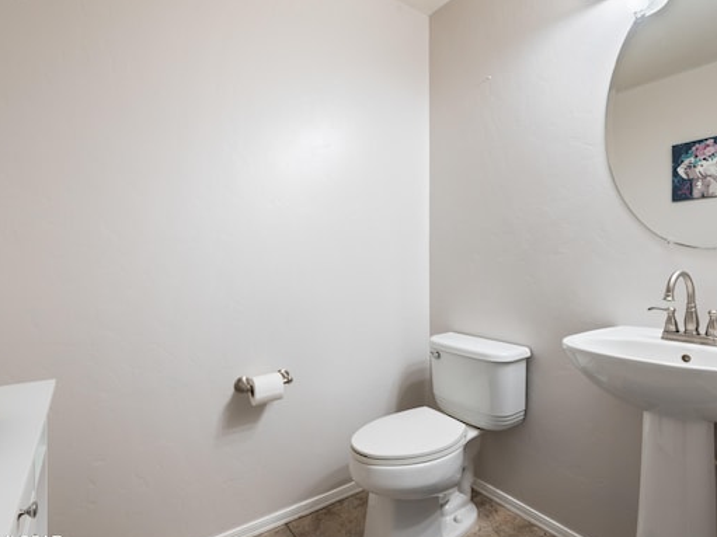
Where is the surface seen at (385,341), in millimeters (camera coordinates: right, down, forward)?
(134, 349, 1900)

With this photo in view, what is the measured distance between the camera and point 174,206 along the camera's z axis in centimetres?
144

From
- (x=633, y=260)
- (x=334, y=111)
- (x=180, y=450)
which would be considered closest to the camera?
(x=633, y=260)

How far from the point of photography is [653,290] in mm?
1183

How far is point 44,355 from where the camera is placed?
49.8 inches

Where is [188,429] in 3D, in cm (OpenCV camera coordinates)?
(-60, 57, 147)

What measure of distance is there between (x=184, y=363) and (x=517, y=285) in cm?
130

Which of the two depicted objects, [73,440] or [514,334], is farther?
[514,334]

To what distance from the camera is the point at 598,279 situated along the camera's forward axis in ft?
4.34

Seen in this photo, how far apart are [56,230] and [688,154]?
6.24 feet

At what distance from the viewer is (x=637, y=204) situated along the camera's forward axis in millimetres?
1215

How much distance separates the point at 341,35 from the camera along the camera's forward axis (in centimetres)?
177

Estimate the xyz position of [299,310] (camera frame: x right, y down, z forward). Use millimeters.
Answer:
(-238, 175, 1677)

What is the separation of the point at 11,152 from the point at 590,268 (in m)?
1.83

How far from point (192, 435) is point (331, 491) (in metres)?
0.67

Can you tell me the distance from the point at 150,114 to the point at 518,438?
184 centimetres

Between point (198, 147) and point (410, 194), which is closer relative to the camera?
point (198, 147)

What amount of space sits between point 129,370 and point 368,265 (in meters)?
0.99

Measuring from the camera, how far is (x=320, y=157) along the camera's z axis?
171cm

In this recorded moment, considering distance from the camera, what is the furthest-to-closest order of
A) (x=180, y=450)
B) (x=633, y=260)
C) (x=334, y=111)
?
(x=334, y=111) → (x=180, y=450) → (x=633, y=260)

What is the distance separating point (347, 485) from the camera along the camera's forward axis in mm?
1800

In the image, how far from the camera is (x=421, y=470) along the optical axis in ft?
4.19

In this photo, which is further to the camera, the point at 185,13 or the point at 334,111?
the point at 334,111
